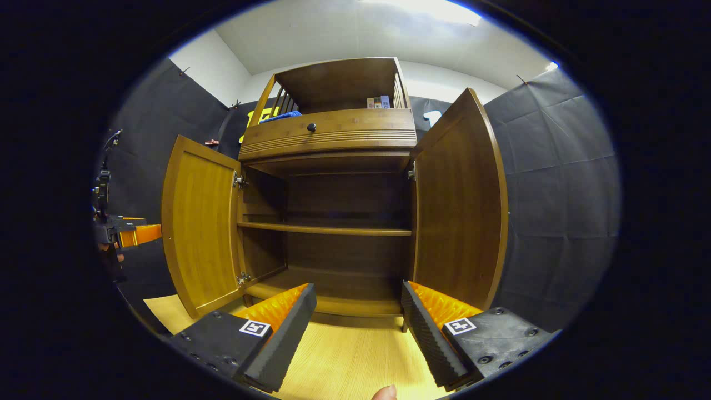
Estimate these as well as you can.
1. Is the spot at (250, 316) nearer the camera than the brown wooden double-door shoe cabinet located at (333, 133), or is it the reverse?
It's the spot at (250, 316).
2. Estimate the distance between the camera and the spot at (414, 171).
Its depth is about 41.9 cm.
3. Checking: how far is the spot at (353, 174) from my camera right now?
About 74.9 cm from the camera.
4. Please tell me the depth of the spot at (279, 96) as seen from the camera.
I'd say 69.0 cm.
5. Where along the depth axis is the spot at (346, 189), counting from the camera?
Depth: 75.0 cm.
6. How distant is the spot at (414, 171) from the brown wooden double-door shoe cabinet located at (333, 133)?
Straight line: 25.0 cm.
